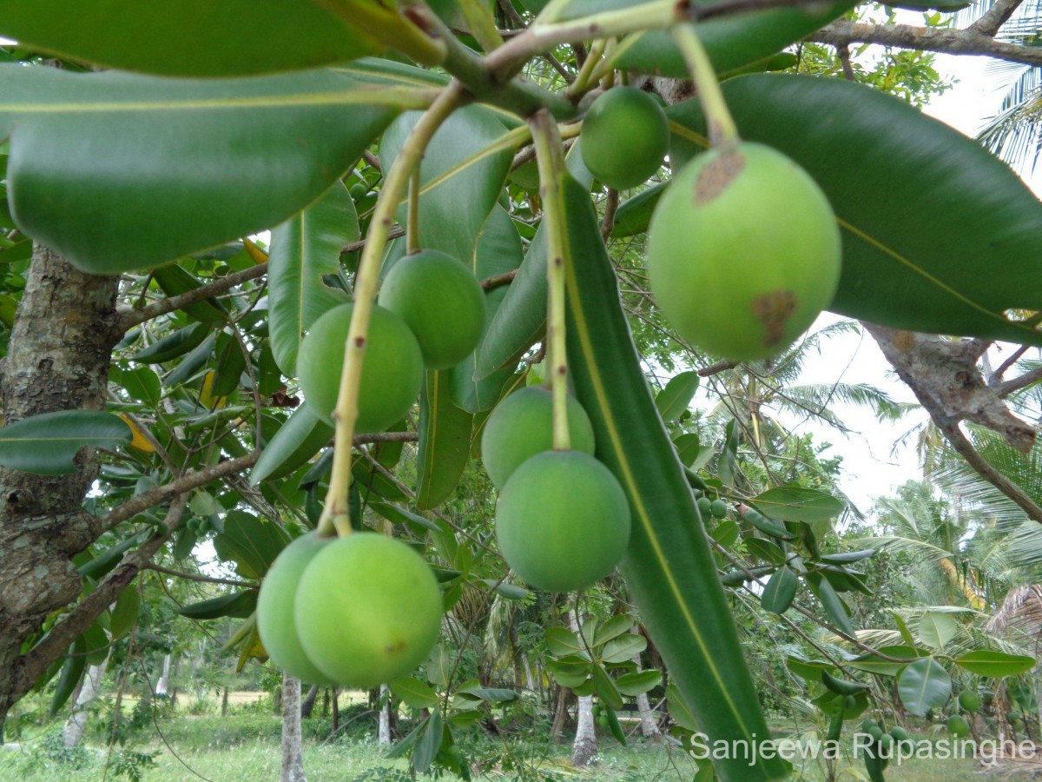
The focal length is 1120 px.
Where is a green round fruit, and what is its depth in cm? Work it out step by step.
Pixel: (743, 251)
Opposite edges: (739, 360), (747, 142)
Size in pixels = √((747 - 739)² + (360 - 142)²) = 218 px
Actual size ≈ 3.9 cm
Depth = focal length · actual size / size in pixels = 1120 · 3.9 / 218 = 20.0 cm
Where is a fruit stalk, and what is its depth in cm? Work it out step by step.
Pixel: (365, 303)
Opposite edges: (321, 532), (449, 84)
Size in pixels = √((449 - 321)² + (532 - 84)²) = 466 px
Actual size ≈ 9.7 cm
Depth = focal length · actual size / size in pixels = 1120 · 9.7 / 466 = 23.3 cm
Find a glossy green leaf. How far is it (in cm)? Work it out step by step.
Pixel: (522, 298)
Opposite edges: (486, 375), (577, 144)
Size in pixels = √((577 - 486)² + (375 - 144)²) = 248 px
Actual size ≈ 7.7 cm
Depth = focal length · actual size / size in pixels = 1120 · 7.7 / 248 = 34.8 cm
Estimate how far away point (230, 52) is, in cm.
22.9
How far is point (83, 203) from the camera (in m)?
0.257
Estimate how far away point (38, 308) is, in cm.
49.1
